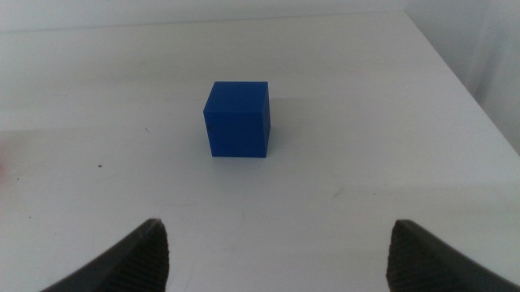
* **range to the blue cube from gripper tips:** 0.20 m
